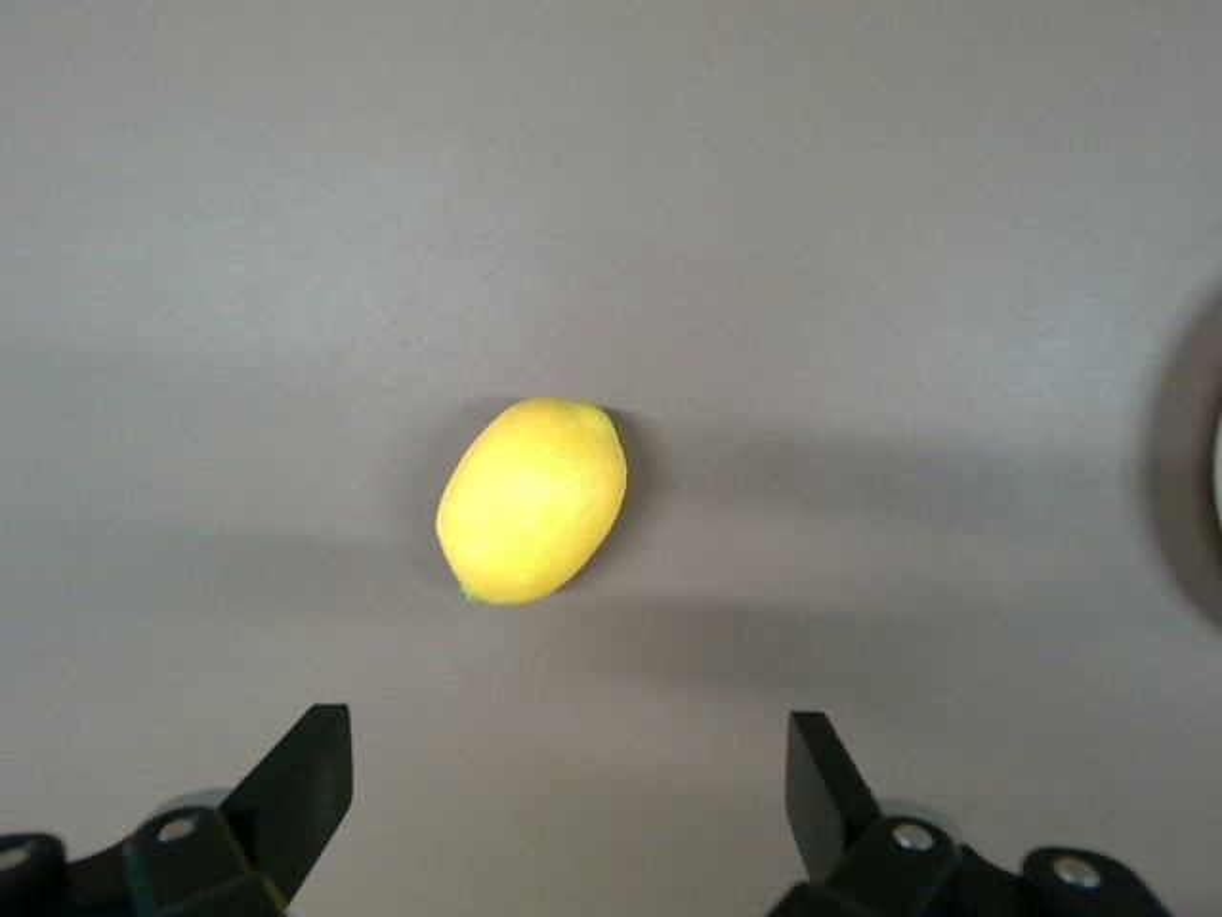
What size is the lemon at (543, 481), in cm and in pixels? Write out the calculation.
Actual span: about 8.6 cm
Edges: (464, 589), (599, 408)
Span in pixels = sqrt((599 - 464)^2 + (589 - 408)^2) = 226 px
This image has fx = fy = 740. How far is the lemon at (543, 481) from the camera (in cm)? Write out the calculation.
Distance from the camera = focal length * actual span / span in pixels = 740 * 8.6 / 226 = 28.2 cm
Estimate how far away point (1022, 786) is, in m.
0.337
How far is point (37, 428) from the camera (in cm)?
31.7
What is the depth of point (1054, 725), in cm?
33.3
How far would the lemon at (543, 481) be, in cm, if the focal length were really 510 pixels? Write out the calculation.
Distance from the camera = focal length * actual span / span in pixels = 510 * 8.6 / 226 = 19.4 cm
